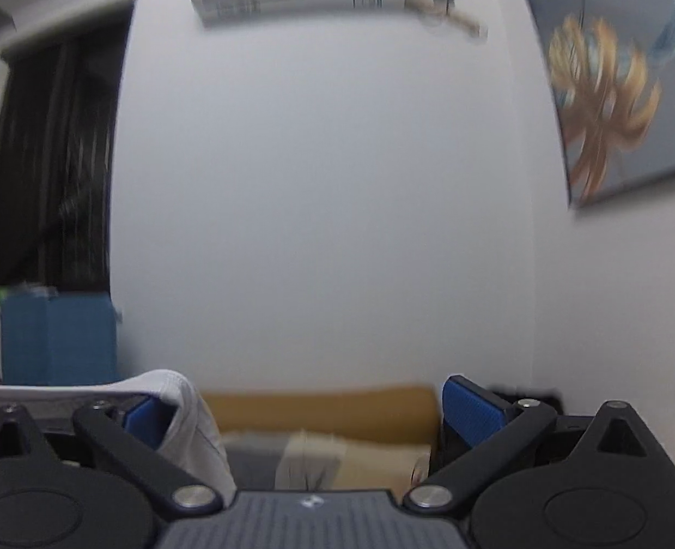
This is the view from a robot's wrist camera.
- pixel (493, 127) camera range: 132 cm
- pixel (506, 374) camera distance: 129 cm
- range to pixel (259, 32): 134 cm
- pixel (471, 38) depth from viewpoint: 132 cm
- measured distance pixel (493, 127) to pixel (259, 32): 95 cm
- pixel (232, 258) depth from viewpoint: 135 cm
- viewer distance to pixel (282, 236): 134 cm
